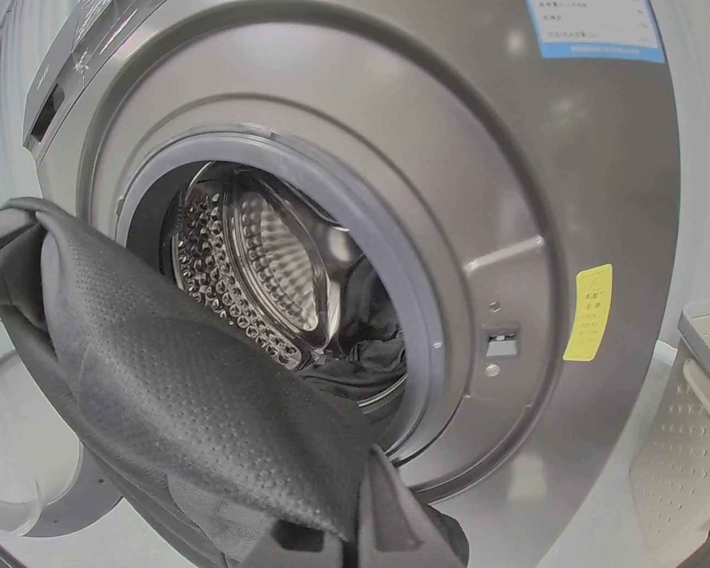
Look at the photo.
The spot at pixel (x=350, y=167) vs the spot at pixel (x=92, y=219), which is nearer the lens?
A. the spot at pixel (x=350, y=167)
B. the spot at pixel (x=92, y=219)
A
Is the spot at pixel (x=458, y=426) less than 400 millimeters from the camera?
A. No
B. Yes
B
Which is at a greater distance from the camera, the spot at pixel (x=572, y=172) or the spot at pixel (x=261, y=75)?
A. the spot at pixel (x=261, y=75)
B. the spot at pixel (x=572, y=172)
A
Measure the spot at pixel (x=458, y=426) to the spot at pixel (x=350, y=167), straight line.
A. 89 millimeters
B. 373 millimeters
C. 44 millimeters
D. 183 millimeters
D
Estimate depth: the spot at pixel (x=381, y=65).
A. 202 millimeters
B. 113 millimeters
B
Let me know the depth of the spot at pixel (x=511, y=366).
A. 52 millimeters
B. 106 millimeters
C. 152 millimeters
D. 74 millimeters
C
